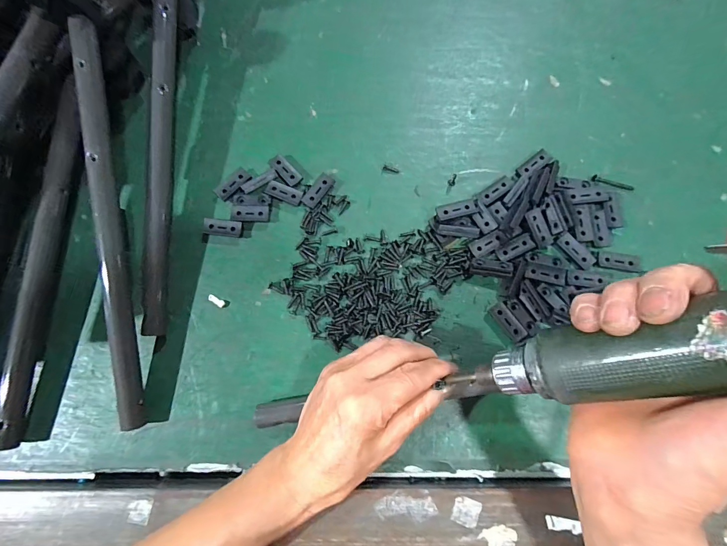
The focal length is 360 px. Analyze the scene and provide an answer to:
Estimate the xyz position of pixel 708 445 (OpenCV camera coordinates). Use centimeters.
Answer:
(13.5, 6.7, 14.2)

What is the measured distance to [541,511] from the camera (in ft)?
0.89

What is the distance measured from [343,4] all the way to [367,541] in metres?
0.50

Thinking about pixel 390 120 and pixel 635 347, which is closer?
pixel 635 347

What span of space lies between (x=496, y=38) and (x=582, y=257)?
246 mm

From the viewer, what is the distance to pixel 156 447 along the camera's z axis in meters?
0.30

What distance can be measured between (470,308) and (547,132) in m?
0.20

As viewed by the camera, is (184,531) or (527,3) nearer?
(184,531)

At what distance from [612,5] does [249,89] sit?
1.296 feet

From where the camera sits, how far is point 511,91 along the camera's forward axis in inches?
14.45

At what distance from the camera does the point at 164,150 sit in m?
0.31

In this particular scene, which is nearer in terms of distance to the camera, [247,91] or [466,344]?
[466,344]

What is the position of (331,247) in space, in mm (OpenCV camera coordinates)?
(-29, -23, 331)

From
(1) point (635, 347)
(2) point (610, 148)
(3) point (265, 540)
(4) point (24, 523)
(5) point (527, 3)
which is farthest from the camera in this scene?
(5) point (527, 3)

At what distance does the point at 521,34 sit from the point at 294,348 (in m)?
0.39

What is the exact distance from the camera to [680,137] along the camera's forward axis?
0.35 m

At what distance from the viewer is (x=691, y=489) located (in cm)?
14.8

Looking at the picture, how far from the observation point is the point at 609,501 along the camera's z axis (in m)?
0.17

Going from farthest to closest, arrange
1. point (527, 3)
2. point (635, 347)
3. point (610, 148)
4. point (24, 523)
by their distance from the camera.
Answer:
point (527, 3), point (610, 148), point (24, 523), point (635, 347)

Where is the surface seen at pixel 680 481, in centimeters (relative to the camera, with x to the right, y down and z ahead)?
(13.1, 8.6, 14.9)

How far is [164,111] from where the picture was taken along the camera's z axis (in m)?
0.32

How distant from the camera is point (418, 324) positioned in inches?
12.29

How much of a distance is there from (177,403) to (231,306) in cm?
9.1
